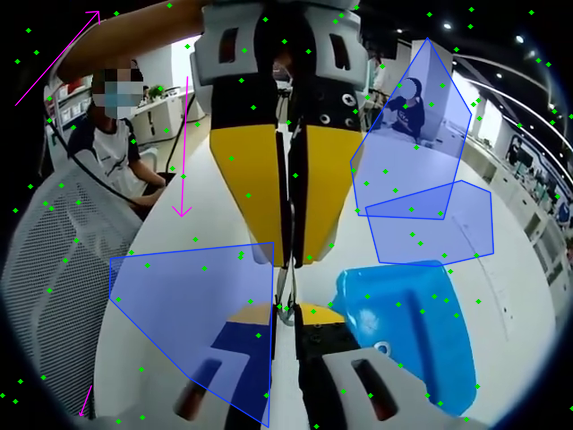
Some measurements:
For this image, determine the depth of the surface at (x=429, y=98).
approx. 232.6cm

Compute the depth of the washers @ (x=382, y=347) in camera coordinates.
approx. 13.2cm

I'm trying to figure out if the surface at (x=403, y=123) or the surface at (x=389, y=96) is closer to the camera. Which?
the surface at (x=389, y=96)

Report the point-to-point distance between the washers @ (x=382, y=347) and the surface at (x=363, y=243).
approx. 13.4cm

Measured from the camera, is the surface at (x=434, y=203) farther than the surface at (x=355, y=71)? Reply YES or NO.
YES

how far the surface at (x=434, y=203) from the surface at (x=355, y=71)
approx. 38.3cm

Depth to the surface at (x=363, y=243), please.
approx. 23.1cm

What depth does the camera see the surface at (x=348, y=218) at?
approx. 26.5cm

